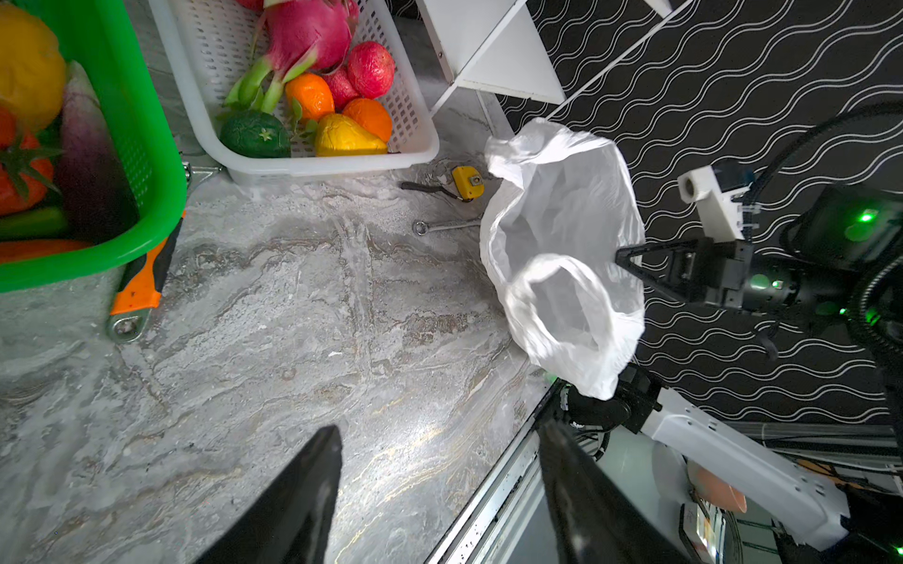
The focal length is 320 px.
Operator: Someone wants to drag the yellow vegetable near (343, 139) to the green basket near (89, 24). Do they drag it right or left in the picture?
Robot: left
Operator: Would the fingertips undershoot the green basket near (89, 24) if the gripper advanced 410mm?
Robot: no
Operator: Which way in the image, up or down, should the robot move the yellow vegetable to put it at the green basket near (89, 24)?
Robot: up
